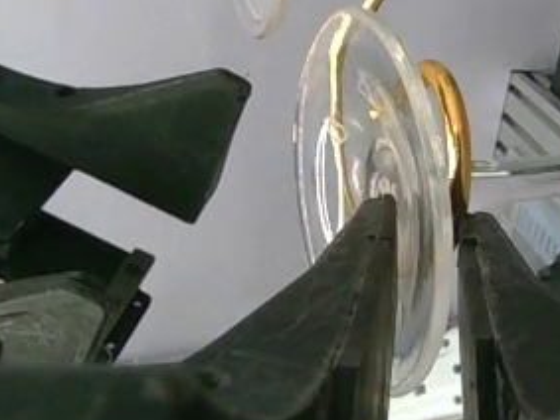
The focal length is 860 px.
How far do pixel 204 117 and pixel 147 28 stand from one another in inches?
15.13

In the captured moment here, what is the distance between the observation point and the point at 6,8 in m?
0.631

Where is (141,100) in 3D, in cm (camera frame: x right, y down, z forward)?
(-4.6, -3.8, 30.3)

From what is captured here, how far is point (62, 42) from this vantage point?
2.137 feet

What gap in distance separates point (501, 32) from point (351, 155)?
0.622 m

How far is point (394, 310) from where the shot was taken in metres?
0.137

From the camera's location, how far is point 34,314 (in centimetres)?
22.6

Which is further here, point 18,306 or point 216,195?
point 216,195

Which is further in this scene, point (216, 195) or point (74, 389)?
point (216, 195)

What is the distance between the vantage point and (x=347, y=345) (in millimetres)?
89

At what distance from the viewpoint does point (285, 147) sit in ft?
2.424

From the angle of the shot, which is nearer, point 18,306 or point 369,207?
point 369,207

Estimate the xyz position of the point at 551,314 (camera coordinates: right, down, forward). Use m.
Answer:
(0.030, 0.012, 0.093)

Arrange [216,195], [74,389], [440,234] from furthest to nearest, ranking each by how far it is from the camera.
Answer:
[216,195] → [440,234] → [74,389]

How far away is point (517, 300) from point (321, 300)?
0.023 metres

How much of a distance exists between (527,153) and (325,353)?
27.79 inches

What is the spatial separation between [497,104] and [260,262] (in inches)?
10.32

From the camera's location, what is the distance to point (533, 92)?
0.730m

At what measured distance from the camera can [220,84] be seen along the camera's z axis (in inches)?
11.47

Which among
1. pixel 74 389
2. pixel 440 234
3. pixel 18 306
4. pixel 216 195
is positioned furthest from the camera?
pixel 216 195

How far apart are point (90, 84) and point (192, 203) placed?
379mm

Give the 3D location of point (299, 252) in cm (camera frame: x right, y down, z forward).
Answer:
(2.1, 3.8, 80.3)

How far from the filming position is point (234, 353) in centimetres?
8.7
